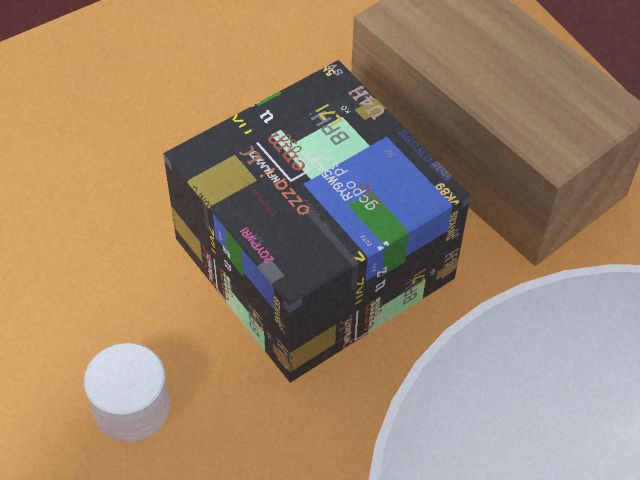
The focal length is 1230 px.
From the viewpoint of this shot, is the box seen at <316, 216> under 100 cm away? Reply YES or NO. YES
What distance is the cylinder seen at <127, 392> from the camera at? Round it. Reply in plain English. The cylinder seen at <127, 392> lies at roughly 41 cm from the camera.
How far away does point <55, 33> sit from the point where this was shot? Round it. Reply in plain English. The camera is separated from point <55, 33> by 54 cm.
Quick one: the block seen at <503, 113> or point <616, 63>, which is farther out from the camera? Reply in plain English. Of the two, point <616, 63> and the block seen at <503, 113>, the farther is point <616, 63>.
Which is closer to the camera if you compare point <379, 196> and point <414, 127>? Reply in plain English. Weighing point <379, 196> against point <414, 127> for camera distance, the nearer is point <379, 196>.
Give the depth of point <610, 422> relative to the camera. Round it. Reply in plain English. The depth of point <610, 422> is 42 cm.
